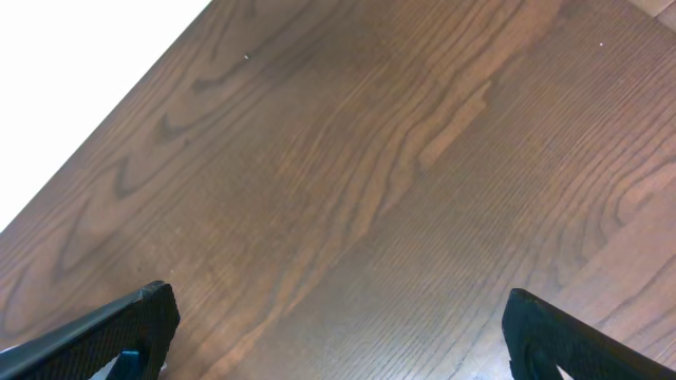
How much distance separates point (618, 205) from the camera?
0.340 metres

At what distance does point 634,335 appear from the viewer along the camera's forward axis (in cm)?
32.5

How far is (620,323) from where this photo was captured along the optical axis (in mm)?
328

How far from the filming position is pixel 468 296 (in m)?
0.356

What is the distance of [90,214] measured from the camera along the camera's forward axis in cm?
45.1

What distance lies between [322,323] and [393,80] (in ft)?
0.942

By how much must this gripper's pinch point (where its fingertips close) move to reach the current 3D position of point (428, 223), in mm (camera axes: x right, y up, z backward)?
(101, -3, -276)

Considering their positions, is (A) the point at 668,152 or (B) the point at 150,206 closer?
(A) the point at 668,152

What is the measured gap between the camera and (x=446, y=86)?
38.4 cm

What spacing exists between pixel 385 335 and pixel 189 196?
28.4 cm

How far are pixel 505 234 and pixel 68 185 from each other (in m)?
0.554

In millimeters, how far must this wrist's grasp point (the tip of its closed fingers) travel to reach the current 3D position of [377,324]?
300

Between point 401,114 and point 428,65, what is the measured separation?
6.4 cm

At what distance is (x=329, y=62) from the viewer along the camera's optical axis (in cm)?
41.3

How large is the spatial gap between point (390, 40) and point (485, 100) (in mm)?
130

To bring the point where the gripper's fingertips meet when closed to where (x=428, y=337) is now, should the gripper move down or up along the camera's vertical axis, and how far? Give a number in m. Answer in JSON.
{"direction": "down", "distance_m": 0.121}

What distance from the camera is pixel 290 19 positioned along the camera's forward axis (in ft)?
1.408

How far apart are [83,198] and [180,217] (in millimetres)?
148

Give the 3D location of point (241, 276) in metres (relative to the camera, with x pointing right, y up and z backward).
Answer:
(-0.110, -0.103, -0.403)

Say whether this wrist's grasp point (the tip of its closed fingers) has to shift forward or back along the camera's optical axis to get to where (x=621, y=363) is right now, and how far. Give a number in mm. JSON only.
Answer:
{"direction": "back", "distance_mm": 38}

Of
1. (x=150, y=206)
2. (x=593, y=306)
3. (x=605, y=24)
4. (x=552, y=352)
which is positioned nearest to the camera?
(x=552, y=352)

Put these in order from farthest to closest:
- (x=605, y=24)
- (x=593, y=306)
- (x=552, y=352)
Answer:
1. (x=605, y=24)
2. (x=593, y=306)
3. (x=552, y=352)

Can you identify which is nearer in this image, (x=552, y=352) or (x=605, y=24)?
(x=552, y=352)

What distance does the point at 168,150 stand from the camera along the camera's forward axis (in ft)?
1.444

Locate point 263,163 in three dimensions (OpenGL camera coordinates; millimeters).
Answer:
(-86, 31, -414)

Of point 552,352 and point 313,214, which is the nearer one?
point 552,352

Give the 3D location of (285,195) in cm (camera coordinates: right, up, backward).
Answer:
(-5.8, -0.8, -40.4)
